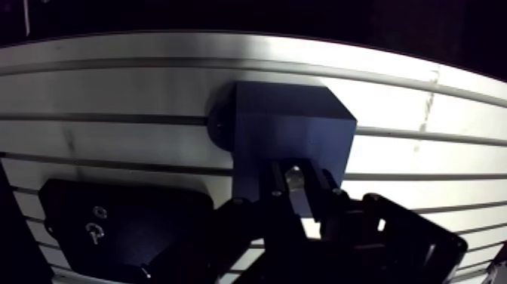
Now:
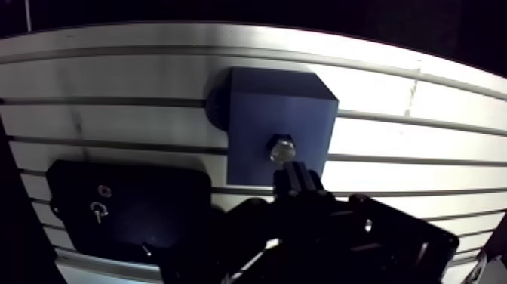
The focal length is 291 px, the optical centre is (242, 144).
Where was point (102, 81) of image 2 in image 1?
[96, 97]
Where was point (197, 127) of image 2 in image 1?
[198, 146]
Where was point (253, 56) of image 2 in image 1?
[259, 69]
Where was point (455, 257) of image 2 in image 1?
[464, 268]
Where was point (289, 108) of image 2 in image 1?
[301, 129]
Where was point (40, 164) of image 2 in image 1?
[33, 182]
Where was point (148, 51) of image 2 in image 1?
[144, 64]
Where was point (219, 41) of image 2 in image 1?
[222, 52]
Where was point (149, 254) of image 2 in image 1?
[148, 276]
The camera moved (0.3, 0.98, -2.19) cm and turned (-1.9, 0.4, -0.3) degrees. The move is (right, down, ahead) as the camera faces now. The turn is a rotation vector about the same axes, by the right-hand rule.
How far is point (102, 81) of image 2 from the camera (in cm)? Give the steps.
In image 1: (96, 97)
Lens distortion: too large to triangulate
Depth: about 25.0 cm
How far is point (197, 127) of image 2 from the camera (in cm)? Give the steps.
In image 1: (198, 146)
Lens distortion: small
Without the rotation = (198, 146) rotated by (1.9, -0.4, 0.3) degrees = (196, 136)
Parallax in y = 136 - 127 = 9 px, too small to triangulate
Depth: about 27.6 cm
